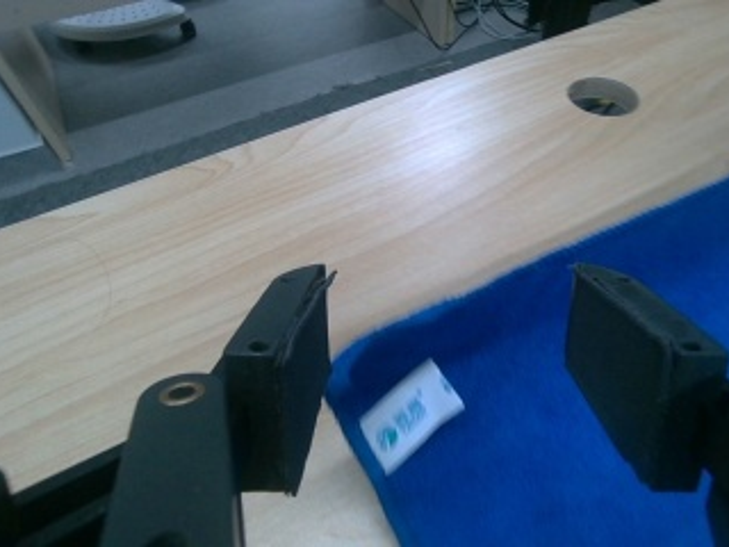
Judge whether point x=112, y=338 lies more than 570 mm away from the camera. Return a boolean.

False

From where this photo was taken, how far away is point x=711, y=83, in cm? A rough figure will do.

I'd estimate 34 cm.

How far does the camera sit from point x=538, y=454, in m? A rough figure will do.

The camera is 0.19 m from point x=538, y=454.

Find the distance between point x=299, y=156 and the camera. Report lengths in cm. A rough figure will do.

Its depth is about 32 cm.

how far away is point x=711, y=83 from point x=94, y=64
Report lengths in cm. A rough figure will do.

About 171 cm, straight-line.

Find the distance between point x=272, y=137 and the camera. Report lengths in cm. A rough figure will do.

Maybe 33 cm.

